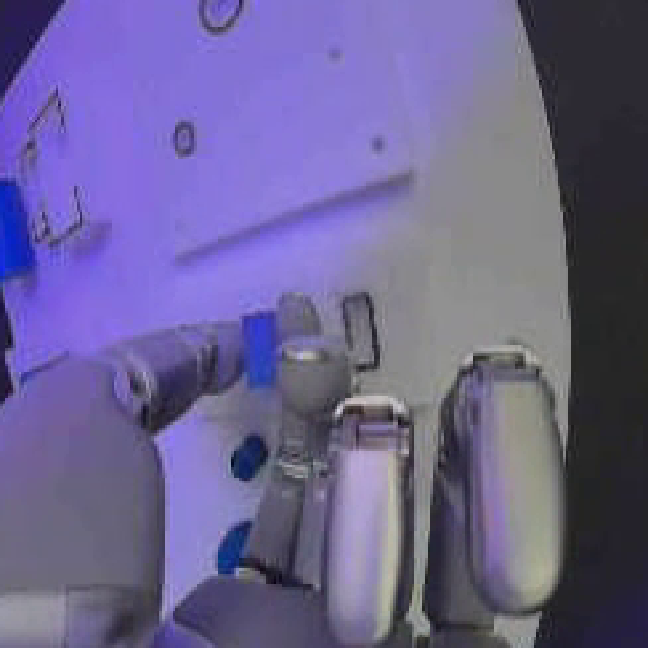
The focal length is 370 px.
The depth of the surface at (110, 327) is 18 centimeters.
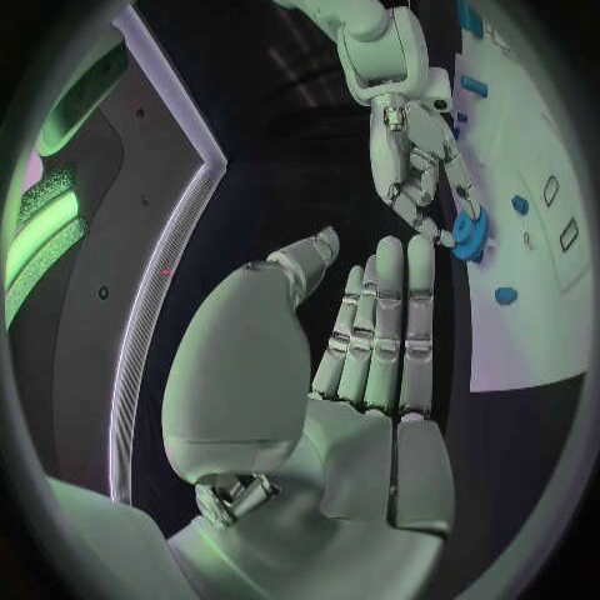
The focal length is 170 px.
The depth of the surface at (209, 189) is 126 centimeters.
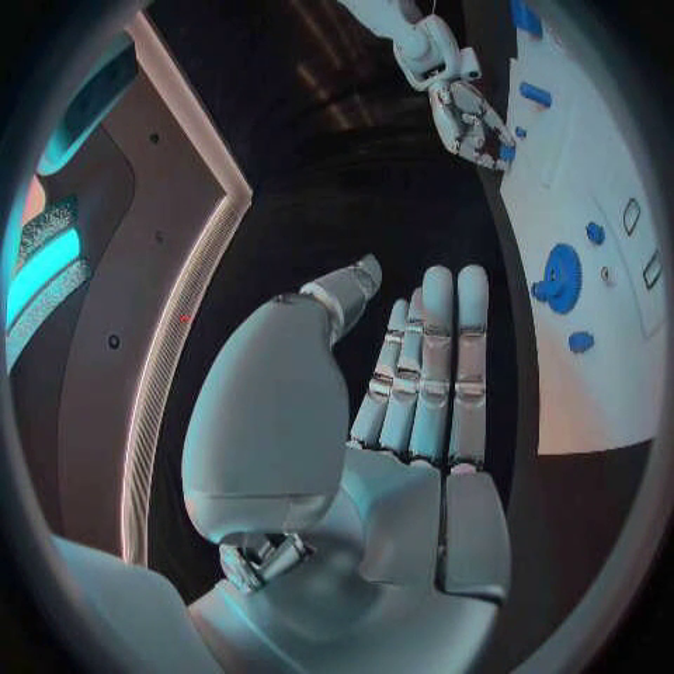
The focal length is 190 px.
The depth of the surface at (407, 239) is 70 centimeters.
